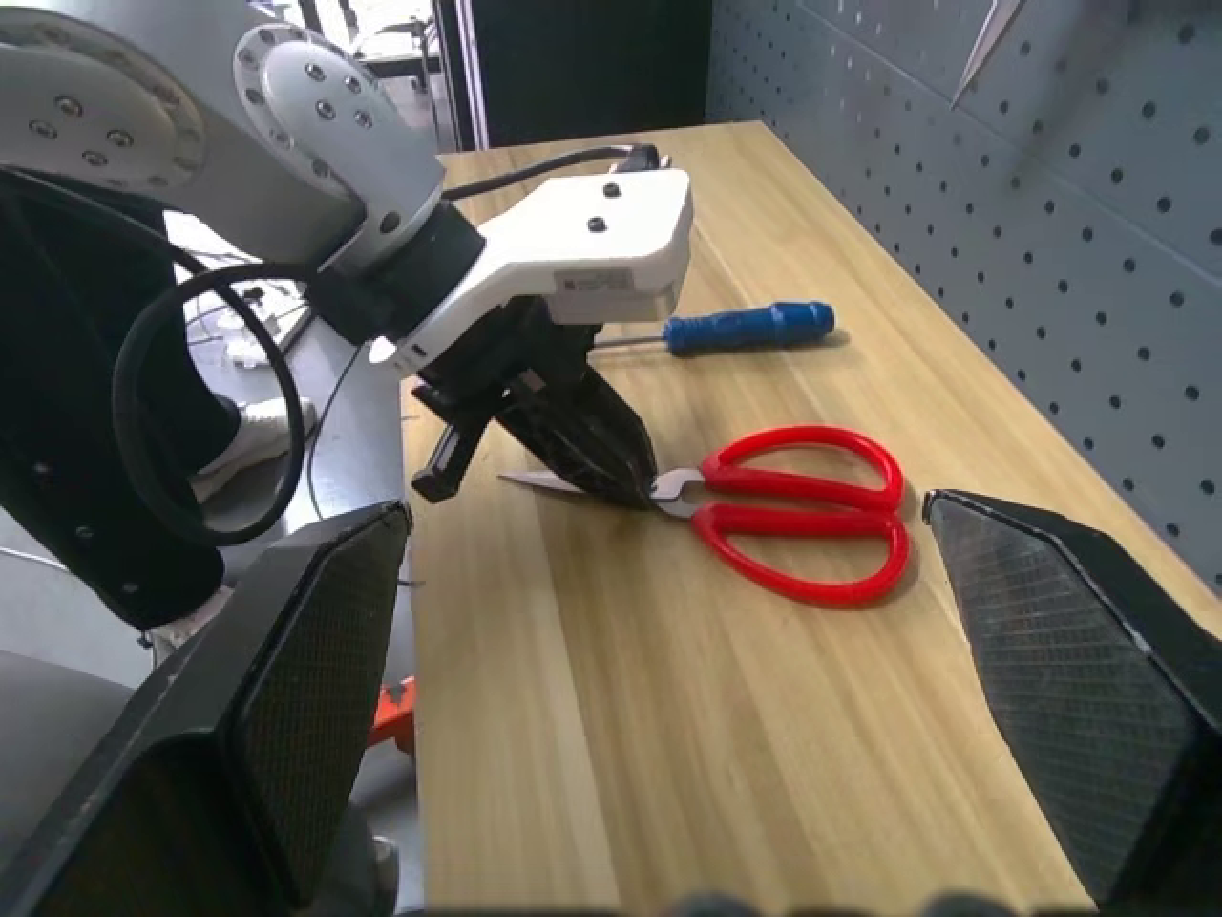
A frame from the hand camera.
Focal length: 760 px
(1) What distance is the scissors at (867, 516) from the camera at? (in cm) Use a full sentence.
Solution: From the lens, the scissors at (867, 516) is about 29.5 centimetres away.
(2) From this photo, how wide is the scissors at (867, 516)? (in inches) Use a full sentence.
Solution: Measured across, the scissors at (867, 516) comes to 3.5 inches.
